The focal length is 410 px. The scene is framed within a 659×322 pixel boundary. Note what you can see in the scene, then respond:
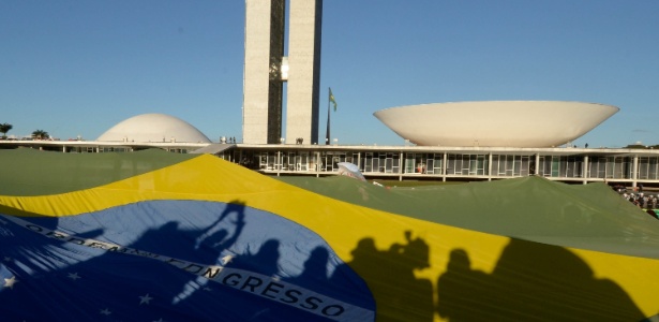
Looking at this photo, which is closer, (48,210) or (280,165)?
(48,210)

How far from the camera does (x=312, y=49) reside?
167 feet

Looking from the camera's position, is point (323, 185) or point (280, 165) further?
point (280, 165)

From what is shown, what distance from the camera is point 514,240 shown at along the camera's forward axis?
20.8 feet

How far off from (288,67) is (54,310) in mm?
49328

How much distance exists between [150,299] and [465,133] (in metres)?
38.7

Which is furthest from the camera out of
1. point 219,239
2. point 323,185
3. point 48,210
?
point 323,185

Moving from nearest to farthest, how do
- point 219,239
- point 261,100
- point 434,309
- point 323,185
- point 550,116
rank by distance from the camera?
point 434,309 → point 219,239 → point 323,185 → point 550,116 → point 261,100

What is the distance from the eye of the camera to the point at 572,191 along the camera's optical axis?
9617mm

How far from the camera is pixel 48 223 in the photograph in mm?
7969

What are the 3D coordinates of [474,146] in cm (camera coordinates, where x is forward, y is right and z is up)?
(3938, 1393, 139)

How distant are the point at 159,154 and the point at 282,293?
6619mm

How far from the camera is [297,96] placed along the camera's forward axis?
5084cm

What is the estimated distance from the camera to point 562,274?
19.0 ft

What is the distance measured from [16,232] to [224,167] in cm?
373

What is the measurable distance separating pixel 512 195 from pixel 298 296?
6.07 metres

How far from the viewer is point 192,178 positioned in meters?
8.84

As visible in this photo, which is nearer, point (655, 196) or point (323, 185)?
point (323, 185)

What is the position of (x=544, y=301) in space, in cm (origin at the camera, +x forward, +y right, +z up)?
(539, 284, -184)

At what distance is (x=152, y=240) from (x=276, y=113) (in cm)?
5072

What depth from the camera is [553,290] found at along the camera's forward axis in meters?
5.55

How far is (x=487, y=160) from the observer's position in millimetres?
38906

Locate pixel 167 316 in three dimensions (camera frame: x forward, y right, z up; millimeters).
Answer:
(4949, -1958, -1874)
